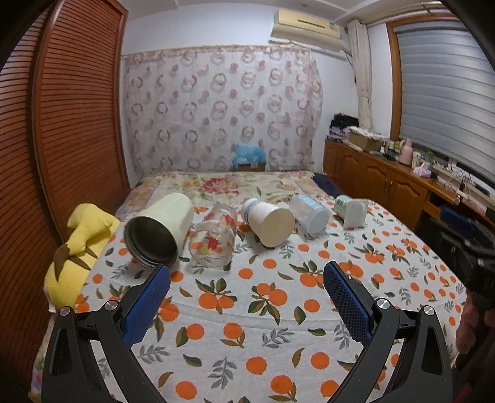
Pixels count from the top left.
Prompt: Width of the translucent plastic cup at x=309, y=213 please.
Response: 2.1 inches

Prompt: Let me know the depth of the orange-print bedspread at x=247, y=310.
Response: 8.2 inches

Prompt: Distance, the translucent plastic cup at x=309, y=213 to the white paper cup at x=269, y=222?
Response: 3.5 inches

